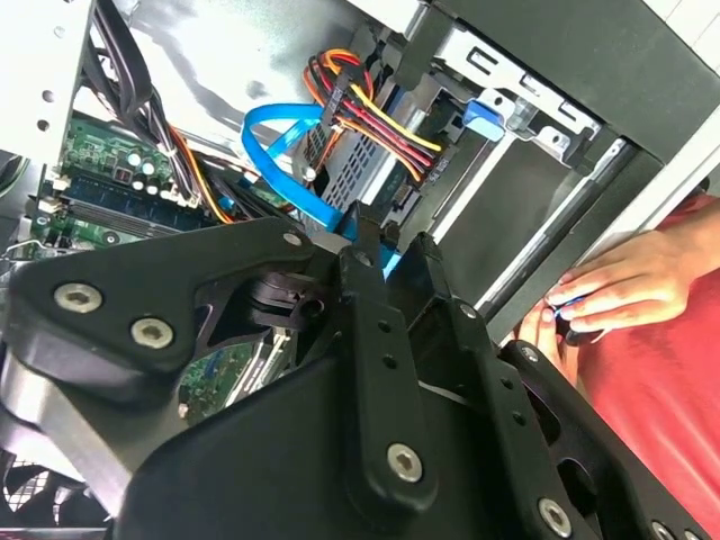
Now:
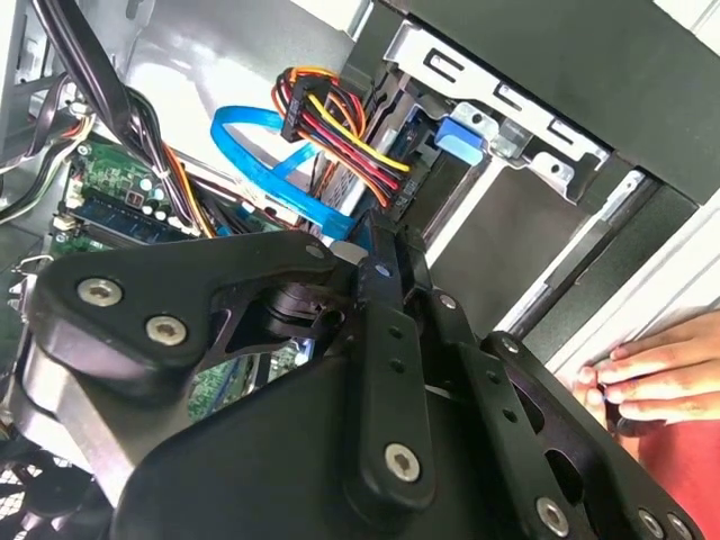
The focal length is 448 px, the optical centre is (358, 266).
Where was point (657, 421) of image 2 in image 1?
[598, 331]
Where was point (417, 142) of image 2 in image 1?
[444, 122]
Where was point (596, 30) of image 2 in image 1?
[604, 30]
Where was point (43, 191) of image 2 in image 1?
[19, 174]
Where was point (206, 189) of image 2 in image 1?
[208, 164]
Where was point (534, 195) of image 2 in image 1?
[517, 152]
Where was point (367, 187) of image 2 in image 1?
[400, 163]
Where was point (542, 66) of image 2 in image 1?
[561, 60]
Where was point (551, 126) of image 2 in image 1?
[561, 107]
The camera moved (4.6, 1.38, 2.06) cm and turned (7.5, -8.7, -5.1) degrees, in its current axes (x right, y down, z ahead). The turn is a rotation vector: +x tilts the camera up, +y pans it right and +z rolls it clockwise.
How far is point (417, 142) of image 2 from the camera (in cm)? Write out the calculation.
Same point in image 1: (444, 122)
Lens distortion: small
With the camera's turn undone = (444, 122) rotated by (-7.5, 8.7, 5.1) degrees = (523, 191)
Parallax in x = 523 - 417 = 106 px
Pixels from centre = 523 - 358 = 165 px
Depth = (focal length · move right - pixels from centre · move ahead) / parallax = (448 · 4.6 - 165 · 2.06) / 106 = (2060.8 - 339.9) / 106 = 1720.9 / 106 = 16.2 cm
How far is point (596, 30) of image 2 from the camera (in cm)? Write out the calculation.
Same point in image 1: (604, 30)
Lens distortion: small
With the camera's turn undone = (604, 30) rotated by (-7.5, 8.7, 5.1) degrees = (702, 107)
Parallax in x = 702 - 596 = 106 px
Pixels from centre = 702 - 358 = 344 px
Depth = (focal length · move right - pixels from centre · move ahead) / parallax = (448 · 4.6 - 344 · 2.06) / 106 = (2060.8 - 708.64) / 106 = 1352.16 / 106 = 12.8 cm
